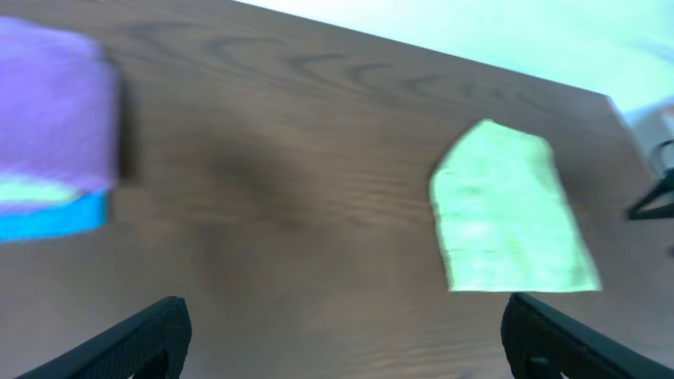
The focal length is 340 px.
distance camera to pixel (495, 253): 48.7 cm
true distance pixel (179, 259) to pixel (495, 253): 41.0 cm
farther one between pixel (179, 259) and pixel (411, 345): pixel (411, 345)
d(pixel (626, 245), pixel (641, 345)): 18.5 cm
distance from camera to pixel (203, 308): 30.9 cm
sensor-to-pixel (641, 345) distance: 53.1 cm
